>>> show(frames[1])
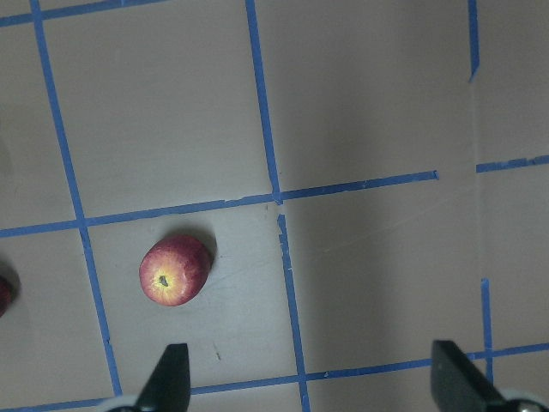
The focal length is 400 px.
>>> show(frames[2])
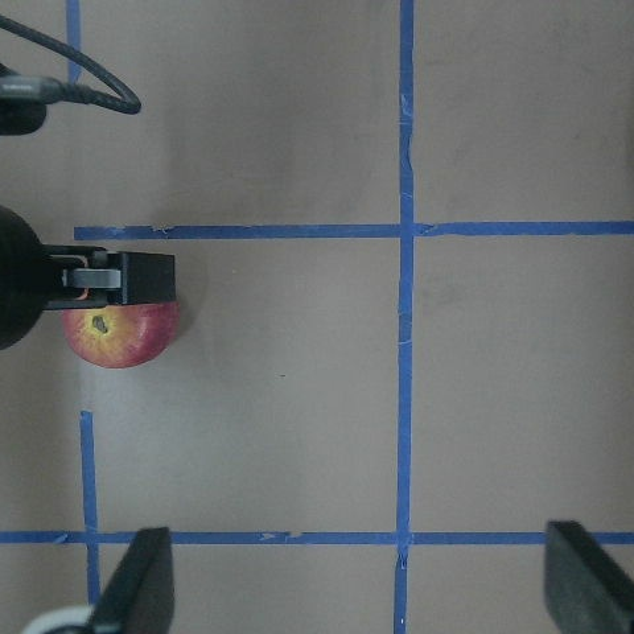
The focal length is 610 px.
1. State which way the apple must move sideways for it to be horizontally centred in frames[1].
right
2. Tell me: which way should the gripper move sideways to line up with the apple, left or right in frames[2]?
left
